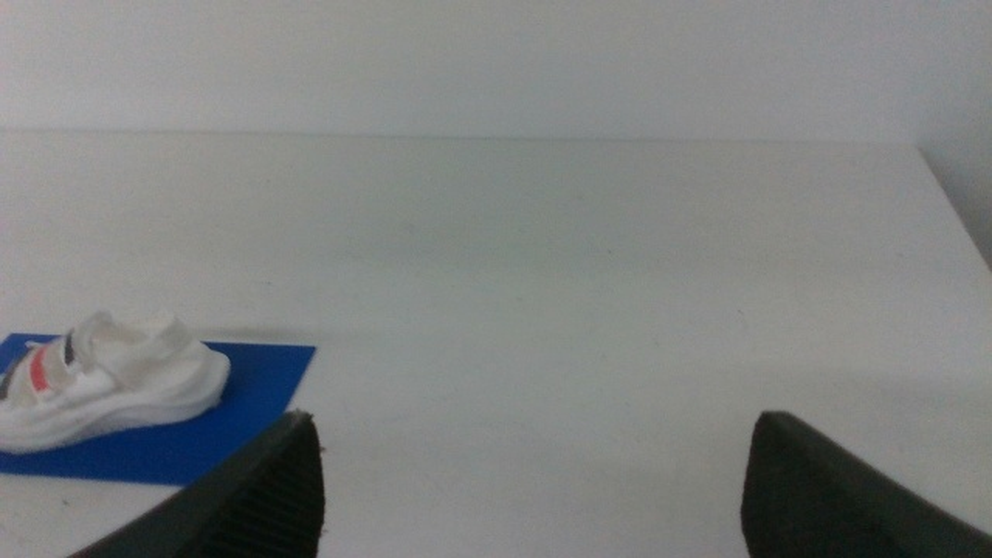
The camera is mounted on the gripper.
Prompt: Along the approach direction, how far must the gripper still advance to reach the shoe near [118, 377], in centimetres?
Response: 21.1 cm

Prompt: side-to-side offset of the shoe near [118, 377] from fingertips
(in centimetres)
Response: left 19.5 cm

